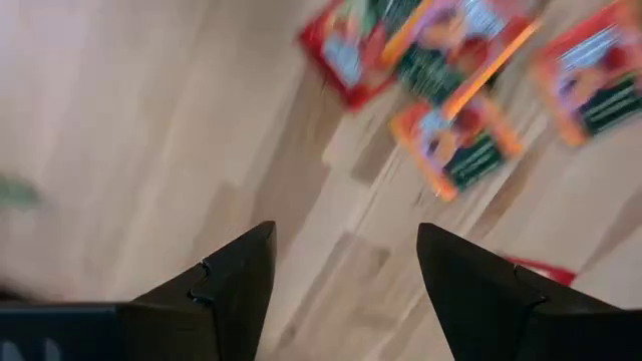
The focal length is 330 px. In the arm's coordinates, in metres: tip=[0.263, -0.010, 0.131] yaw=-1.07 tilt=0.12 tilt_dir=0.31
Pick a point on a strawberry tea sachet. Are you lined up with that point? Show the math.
Strawberry tea sachet: pixel (587, 68)
Going straight down, the gripper lands at: (333, 167)
Error right in the picture ≈ 0.173 m
Error up in the picture ≈ 0.068 m
Picture right, in the arm's axes = (cos(yaw), sin(yaw)) = (cos(-1.07), sin(-1.07)) = (0.480, -0.877)
Picture up, in the arm's axes = (-sin(yaw), cos(yaw)) = (0.877, 0.480)
Move = error right · picture right + error up · picture up = 0.173 · (0.480, -0.877) + 0.068 · (0.877, 0.480) = (0.143, -0.119) m
Goal = tip + move = (0.263, -0.010) + (0.143, -0.119) = (0.406, -0.129) m
Distance to move = √(0.143² + (-0.119)²) = 0.186 m
Lined up (within 0.02 m)? 0.186 ≥ 0.02, so no
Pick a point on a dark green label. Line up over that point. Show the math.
Dark green label: pixel (614, 103)
Going straight down, the gripper lands at: (333, 167)
Error right in the picture ≈ 0.198 m
Error up in the picture ≈ 0.045 m
Picture right, in the arm's axes = (cos(yaw), sin(yaw)) = (cos(-1.07), sin(-1.07)) = (0.480, -0.877)
Picture up, in the arm's axes = (-sin(yaw), cos(yaw)) = (0.877, 0.480)
Move = error right · picture right + error up · picture up = 0.198 · (0.480, -0.877) + 0.045 · (0.877, 0.480) = (0.135, -0.152) m
Goal = tip + move = (0.263, -0.010) + (0.135, -0.152) = (0.398, -0.162) m
Distance to move = √(0.135² + (-0.152)²) = 0.203 m
Already lined up (within 0.02 m)? 0.203 ≥ 0.02, so no
